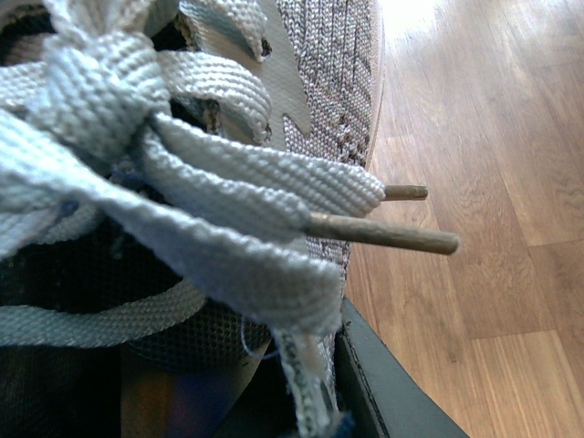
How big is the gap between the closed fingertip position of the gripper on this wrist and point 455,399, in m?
0.472

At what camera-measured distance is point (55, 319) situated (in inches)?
2.90

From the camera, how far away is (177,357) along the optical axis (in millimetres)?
80

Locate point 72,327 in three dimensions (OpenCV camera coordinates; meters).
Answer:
(-0.045, 0.021, 0.074)

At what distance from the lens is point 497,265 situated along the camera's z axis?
0.521m

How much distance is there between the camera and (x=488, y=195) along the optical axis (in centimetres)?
55.3

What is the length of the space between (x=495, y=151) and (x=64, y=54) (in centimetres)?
63.4

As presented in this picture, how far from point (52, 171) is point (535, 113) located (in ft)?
2.349

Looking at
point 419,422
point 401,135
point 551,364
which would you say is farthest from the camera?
point 401,135

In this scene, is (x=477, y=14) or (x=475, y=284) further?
(x=477, y=14)

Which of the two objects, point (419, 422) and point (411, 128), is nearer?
point (419, 422)

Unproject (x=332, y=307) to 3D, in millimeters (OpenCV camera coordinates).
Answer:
(7, 15, 66)

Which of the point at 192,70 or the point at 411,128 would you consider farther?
the point at 411,128

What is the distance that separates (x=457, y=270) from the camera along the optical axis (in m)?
0.523

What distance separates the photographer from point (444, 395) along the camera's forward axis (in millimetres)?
473

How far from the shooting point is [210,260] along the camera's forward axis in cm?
6.2

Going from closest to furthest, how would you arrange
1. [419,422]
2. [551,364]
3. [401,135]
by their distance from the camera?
[419,422]
[551,364]
[401,135]

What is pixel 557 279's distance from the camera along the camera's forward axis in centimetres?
50.8

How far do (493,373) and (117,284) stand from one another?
53.5 cm

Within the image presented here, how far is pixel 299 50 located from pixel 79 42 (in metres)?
0.049

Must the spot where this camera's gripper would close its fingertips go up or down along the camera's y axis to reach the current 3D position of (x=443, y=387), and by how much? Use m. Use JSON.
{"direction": "down", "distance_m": 0.194}

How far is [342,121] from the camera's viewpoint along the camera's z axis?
98 millimetres

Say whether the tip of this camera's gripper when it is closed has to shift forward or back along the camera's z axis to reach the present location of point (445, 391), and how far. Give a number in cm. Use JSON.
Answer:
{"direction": "forward", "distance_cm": 37.4}

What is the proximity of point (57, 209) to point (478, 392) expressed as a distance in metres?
0.545

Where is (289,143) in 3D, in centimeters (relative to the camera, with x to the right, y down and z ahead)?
(-0.1, -1.8, 8.3)

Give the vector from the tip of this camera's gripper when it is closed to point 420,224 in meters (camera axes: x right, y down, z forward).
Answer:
(0.185, -0.020, 0.446)

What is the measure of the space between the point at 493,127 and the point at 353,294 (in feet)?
1.182
